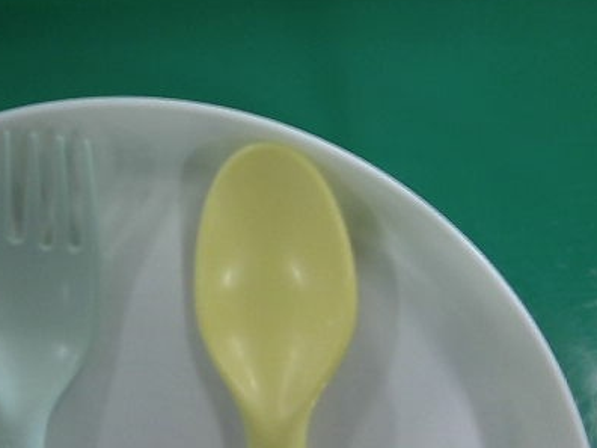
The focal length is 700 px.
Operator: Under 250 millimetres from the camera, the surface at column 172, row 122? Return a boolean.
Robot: true
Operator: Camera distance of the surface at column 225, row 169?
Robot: 141 millimetres
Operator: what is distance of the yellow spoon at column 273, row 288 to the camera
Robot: 144 millimetres
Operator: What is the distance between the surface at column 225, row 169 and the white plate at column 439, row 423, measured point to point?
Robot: 71 millimetres
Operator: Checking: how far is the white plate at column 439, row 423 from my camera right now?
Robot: 155 millimetres
